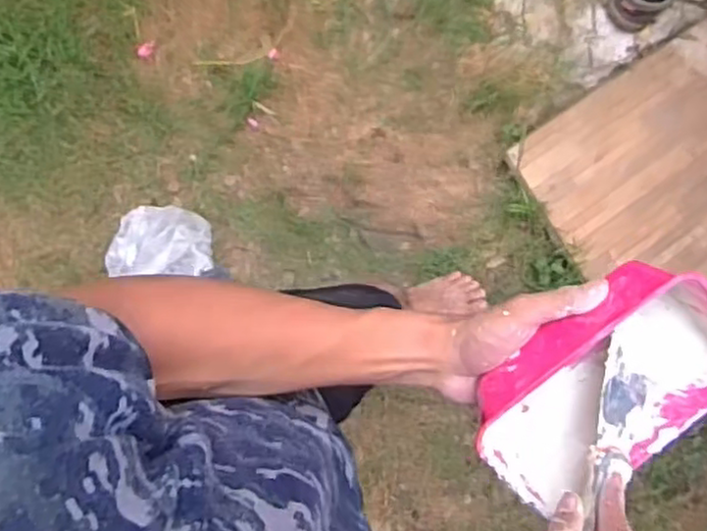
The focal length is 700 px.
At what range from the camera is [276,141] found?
4.401 feet

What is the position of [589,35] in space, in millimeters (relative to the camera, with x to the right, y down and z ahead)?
(467, -453, 1319)

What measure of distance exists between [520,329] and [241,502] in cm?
22.0

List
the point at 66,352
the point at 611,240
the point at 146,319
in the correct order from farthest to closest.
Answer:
the point at 611,240
the point at 146,319
the point at 66,352

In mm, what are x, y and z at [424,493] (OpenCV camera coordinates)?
(140, 432, 1366)

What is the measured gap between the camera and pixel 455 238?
4.370 feet

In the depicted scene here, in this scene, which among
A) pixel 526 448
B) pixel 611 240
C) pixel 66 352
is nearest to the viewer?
pixel 66 352

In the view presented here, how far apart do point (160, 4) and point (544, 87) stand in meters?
0.738

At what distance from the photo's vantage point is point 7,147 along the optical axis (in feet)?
4.411

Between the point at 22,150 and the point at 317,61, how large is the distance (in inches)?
21.57

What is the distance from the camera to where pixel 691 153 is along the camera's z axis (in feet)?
4.191

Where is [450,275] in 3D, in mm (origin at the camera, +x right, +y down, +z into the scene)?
(184, 18, 1305)

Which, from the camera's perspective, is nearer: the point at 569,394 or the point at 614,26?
the point at 569,394

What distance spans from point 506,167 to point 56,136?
0.820 meters

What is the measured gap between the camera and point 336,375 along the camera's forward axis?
45.4cm

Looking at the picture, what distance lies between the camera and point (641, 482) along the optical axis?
4.424 feet

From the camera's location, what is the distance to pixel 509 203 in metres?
1.318

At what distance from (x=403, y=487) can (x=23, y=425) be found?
1.246 meters

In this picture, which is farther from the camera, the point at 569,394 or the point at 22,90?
the point at 22,90

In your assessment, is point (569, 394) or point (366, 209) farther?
point (366, 209)

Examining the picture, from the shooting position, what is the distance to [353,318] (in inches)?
17.79

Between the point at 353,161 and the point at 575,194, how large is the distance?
0.421m

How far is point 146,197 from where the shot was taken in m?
1.353
